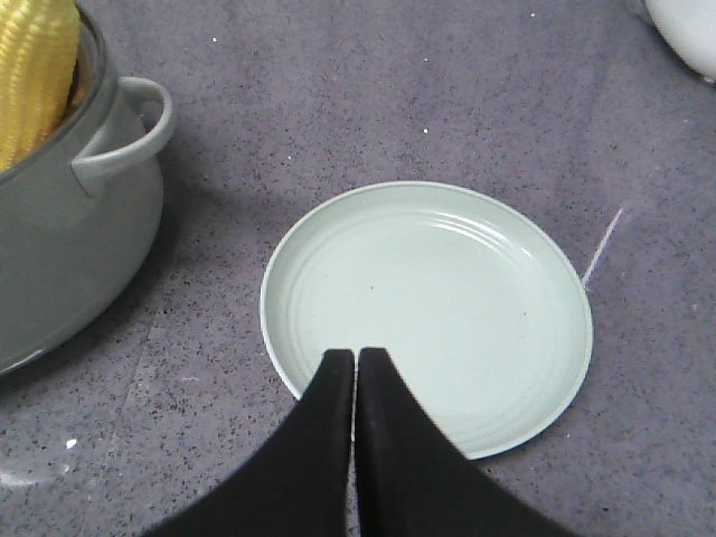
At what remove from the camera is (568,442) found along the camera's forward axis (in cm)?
31.3

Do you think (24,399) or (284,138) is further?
(284,138)

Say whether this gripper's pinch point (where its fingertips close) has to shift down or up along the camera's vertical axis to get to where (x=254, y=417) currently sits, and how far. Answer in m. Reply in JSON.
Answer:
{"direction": "down", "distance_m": 0.065}

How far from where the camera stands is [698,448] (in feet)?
1.027

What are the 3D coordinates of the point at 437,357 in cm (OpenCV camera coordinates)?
(4.8, 6.4, 33.5)

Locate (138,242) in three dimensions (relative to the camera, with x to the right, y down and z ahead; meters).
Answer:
(-0.134, -0.005, 0.338)

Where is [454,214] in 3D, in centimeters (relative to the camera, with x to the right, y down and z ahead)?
(6.8, -2.6, 39.2)

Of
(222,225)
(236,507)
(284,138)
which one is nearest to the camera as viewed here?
(236,507)

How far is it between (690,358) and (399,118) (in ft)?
0.950

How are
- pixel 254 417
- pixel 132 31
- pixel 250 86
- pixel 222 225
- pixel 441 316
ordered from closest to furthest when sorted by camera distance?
1. pixel 254 417
2. pixel 441 316
3. pixel 222 225
4. pixel 250 86
5. pixel 132 31

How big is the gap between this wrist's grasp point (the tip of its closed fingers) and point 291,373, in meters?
0.195

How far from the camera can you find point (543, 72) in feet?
1.780

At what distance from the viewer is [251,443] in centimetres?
30.8

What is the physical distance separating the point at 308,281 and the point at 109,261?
4.67 inches

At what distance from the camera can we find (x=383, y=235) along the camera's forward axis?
1.274ft

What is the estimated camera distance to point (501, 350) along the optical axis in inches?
13.27

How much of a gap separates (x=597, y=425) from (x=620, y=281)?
0.366ft

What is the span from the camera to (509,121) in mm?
493

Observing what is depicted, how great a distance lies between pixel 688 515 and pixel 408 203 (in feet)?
0.799

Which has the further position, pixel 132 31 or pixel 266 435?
pixel 132 31

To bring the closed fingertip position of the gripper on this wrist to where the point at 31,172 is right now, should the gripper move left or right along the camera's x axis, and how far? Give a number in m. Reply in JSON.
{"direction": "left", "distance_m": 0.148}

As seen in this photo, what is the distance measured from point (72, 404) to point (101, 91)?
6.94 inches

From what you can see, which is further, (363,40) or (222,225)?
(363,40)

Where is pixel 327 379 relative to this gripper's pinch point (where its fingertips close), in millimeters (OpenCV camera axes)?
(-6, -7, -20)

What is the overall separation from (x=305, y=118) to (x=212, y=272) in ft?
0.590

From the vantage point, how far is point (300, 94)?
51.1 cm

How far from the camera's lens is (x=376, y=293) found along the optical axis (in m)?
0.363
